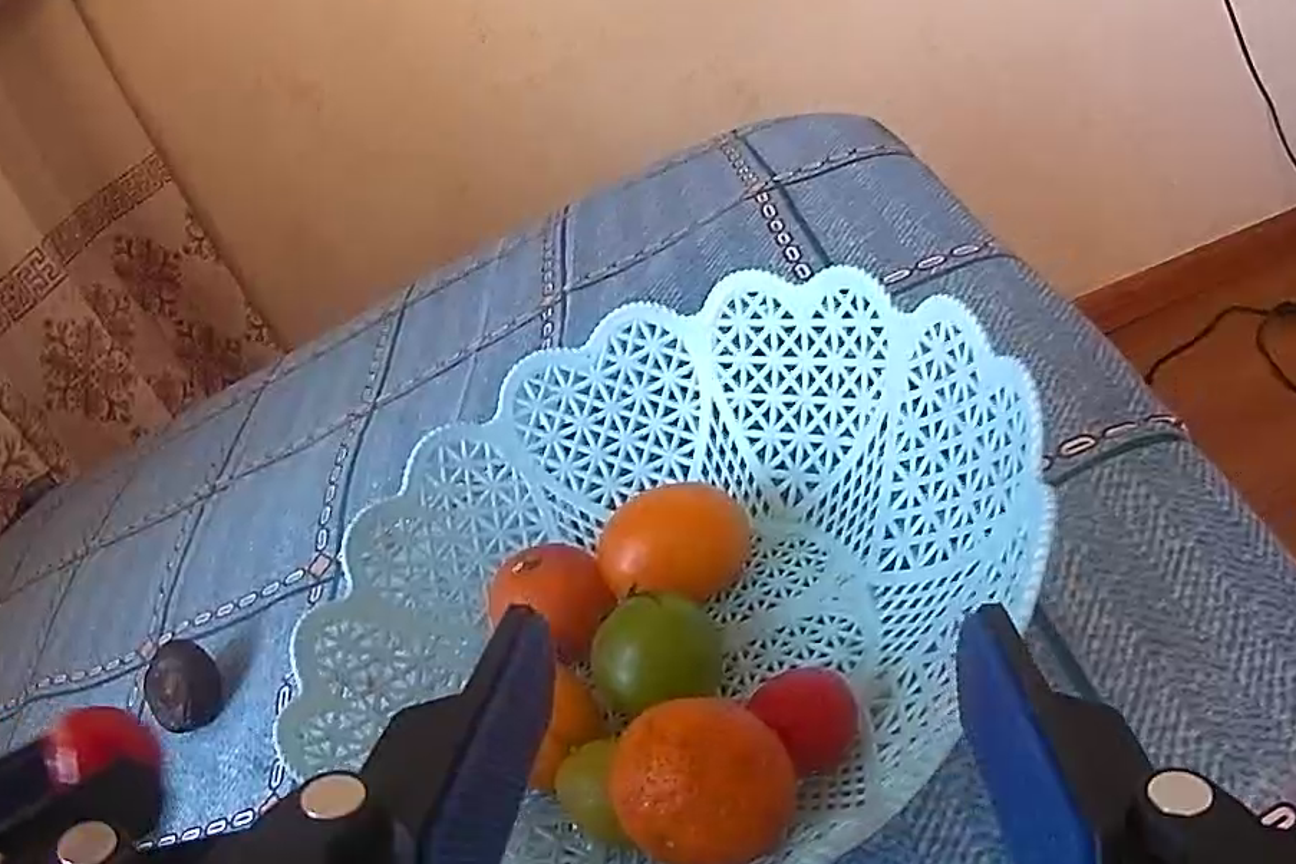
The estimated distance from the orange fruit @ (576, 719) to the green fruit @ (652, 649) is 0.03 meters.
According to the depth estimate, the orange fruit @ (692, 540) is 0.24 meters from the camera.
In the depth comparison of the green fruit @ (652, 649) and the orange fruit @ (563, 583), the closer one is the green fruit.
